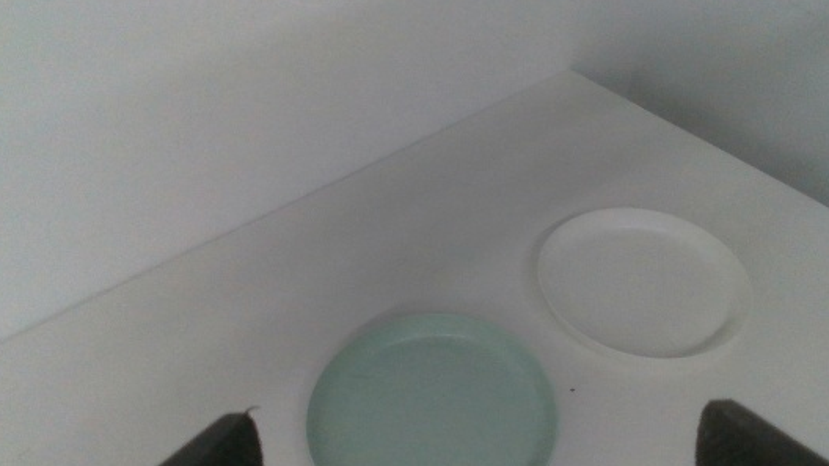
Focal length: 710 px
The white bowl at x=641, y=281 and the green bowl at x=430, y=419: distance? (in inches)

9.4

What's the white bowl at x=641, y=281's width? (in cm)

18.7

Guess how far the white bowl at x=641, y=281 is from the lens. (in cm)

64.7

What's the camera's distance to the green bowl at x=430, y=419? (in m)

0.544

